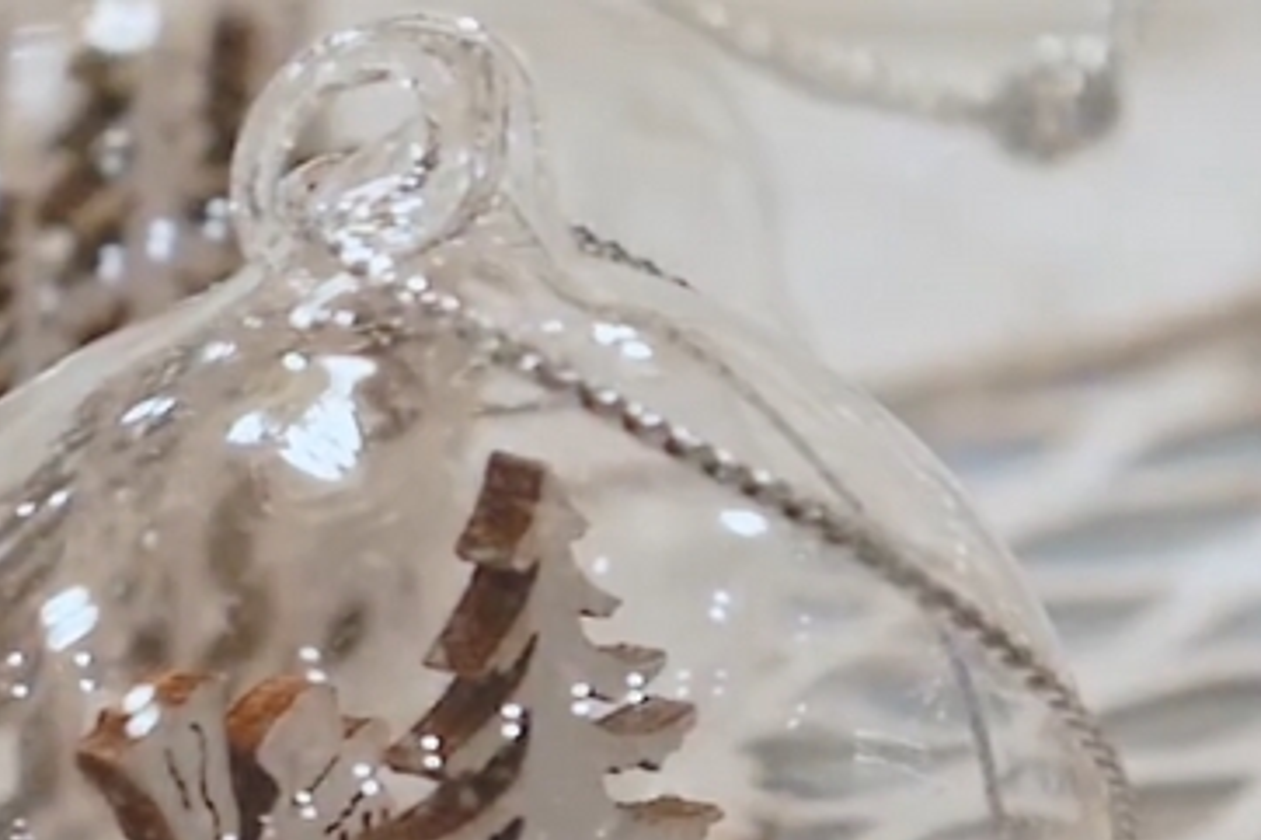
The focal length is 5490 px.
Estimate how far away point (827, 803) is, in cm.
31.0
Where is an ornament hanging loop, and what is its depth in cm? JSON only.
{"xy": [395, 162], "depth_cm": 29.2}
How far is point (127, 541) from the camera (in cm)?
30.9
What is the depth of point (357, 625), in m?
0.328
